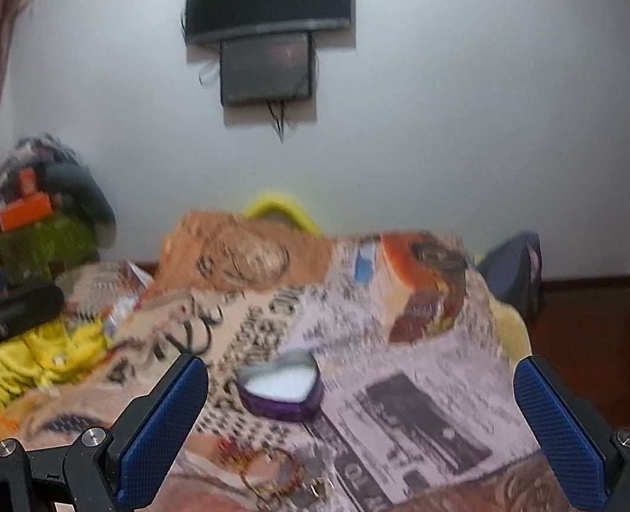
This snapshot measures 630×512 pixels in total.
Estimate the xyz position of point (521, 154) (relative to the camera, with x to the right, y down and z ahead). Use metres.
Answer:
(0.951, -0.481, 1.456)

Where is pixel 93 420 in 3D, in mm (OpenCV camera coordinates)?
(-243, 173, 309)

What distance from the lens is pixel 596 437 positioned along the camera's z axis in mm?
62

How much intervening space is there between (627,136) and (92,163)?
286.0 centimetres

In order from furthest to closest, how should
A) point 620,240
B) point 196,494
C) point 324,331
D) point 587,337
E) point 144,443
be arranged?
point 620,240 → point 587,337 → point 324,331 → point 196,494 → point 144,443

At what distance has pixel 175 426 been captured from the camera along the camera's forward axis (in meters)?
0.091

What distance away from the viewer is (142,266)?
1.135m

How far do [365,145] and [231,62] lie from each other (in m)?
0.689

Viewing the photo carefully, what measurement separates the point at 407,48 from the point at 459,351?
135.3 cm

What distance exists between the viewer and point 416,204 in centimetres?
159.3

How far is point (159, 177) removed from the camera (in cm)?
164.7

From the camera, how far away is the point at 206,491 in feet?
0.882

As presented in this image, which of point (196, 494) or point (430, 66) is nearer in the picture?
point (196, 494)

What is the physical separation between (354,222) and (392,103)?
1.853ft

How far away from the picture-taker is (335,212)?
1.645 metres

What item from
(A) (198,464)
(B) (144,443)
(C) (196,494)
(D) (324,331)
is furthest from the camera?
(D) (324,331)

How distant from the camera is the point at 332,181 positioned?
1593 millimetres

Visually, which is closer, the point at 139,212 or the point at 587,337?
the point at 587,337

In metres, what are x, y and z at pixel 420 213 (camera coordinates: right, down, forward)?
(0.477, -0.196, 1.610)

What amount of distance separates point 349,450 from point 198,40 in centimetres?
161.0

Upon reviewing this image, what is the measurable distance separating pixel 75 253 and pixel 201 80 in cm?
104.5

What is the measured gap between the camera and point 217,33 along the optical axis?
1316 mm

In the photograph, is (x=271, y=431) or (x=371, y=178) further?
(x=371, y=178)
